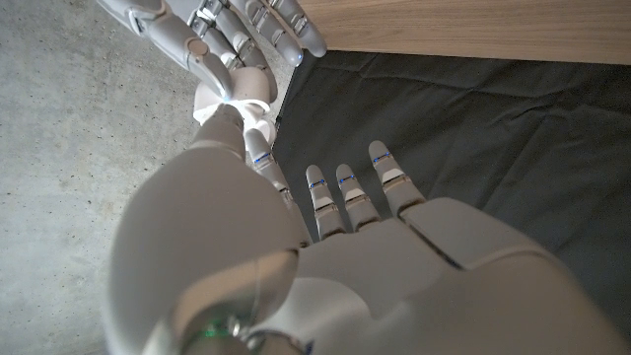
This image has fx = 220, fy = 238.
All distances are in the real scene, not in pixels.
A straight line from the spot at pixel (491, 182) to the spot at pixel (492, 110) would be 5 inches long.
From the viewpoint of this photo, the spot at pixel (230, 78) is 6 inches away.
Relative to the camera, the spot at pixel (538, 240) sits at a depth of 14 inches.
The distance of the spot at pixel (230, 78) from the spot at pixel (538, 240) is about 19 inches.
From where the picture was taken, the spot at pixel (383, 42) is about 20 inches away.
